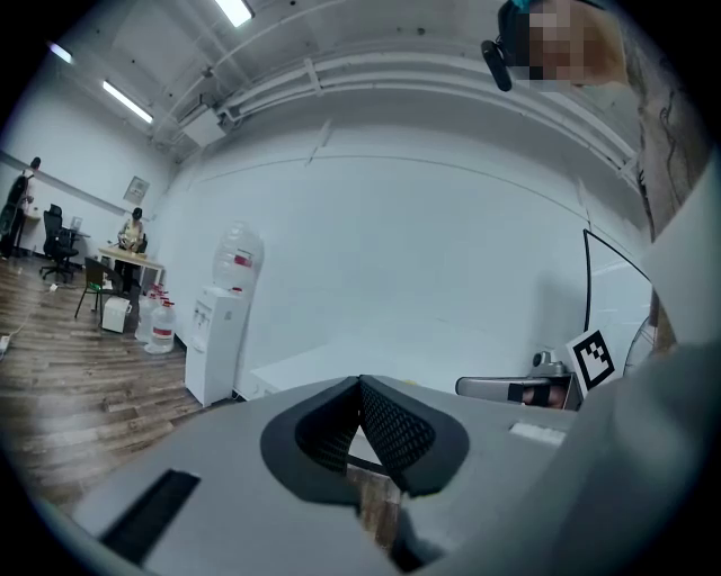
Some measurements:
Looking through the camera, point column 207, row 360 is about 85.7cm away.
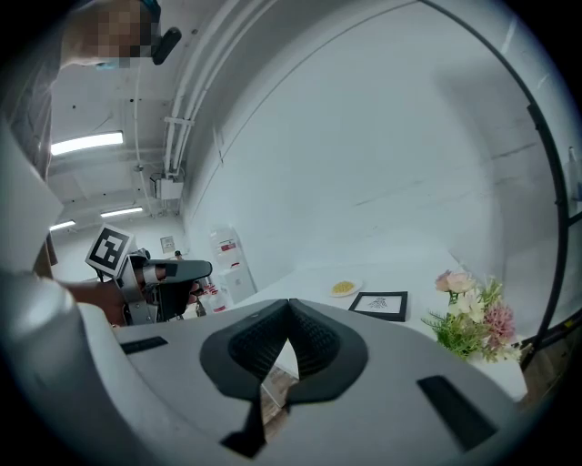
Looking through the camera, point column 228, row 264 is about 141.9cm away.
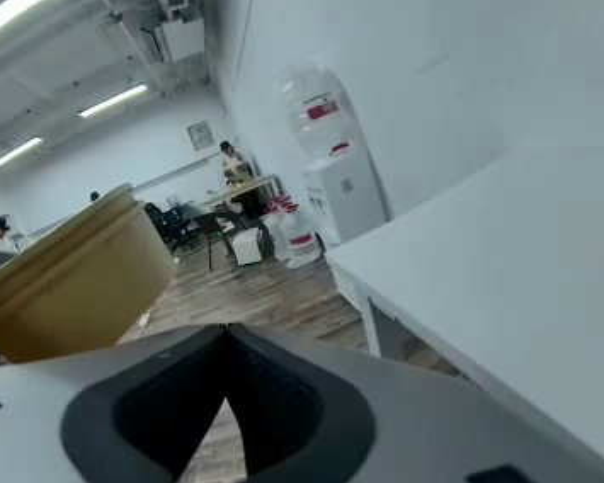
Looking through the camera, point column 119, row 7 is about 165.1cm away.
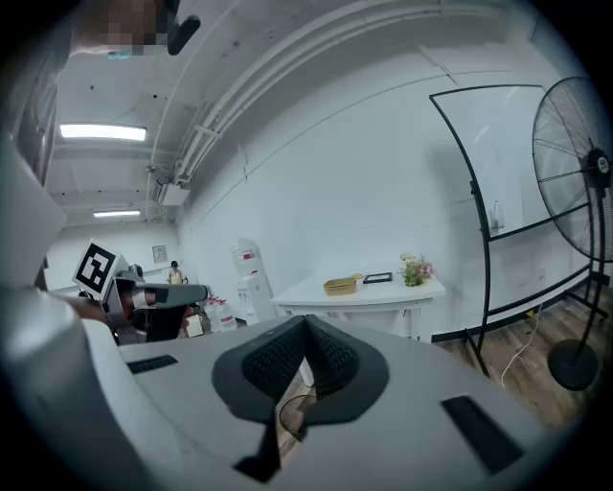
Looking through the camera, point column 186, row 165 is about 181.2cm away.
